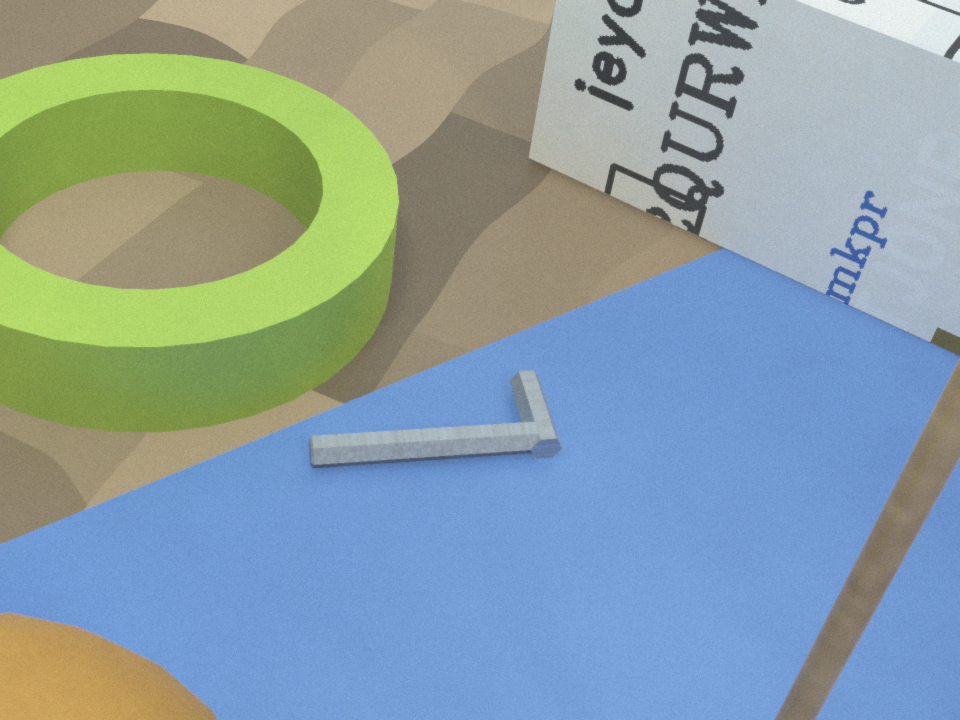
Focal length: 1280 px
Q1. Depth of the hex key at pixel (449,439) from the viewer?
A1. ~263 mm

Q2. Depth of point (380,446) from the viewer?
A2. ~260 mm

Q3. Please determine how far apart point (291,617) and the hex key at pixel (449,439) are.
A3. ~51 mm

Q4. How far would I have to move to get from point (655,641) to point (711,187) in a straight line?
A4. ~131 mm

